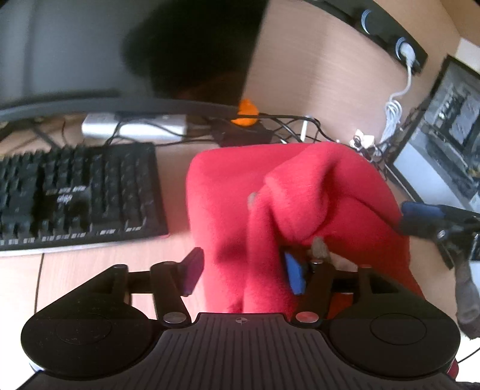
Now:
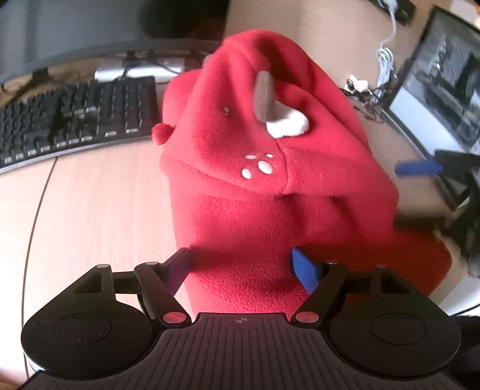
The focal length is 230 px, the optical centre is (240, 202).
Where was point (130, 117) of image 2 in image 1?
[130, 212]
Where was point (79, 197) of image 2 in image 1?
hidden
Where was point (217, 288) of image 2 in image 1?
out of view
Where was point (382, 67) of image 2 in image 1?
[389, 120]
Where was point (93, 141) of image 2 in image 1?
[86, 239]
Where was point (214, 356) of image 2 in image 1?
on the gripper
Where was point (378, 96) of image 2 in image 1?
[382, 150]
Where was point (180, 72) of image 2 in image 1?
[182, 134]
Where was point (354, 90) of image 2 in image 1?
[360, 147]
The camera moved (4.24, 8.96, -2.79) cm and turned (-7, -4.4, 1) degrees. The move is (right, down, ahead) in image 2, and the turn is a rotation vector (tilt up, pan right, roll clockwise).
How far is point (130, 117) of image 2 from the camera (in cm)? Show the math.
In image 1: (130, 212)
Lens distortion: too large to triangulate
Estimated depth ≈ 24.6 cm
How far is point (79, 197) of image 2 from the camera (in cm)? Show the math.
In image 1: hidden, so can't triangulate
Estimated depth ≈ 19.9 cm
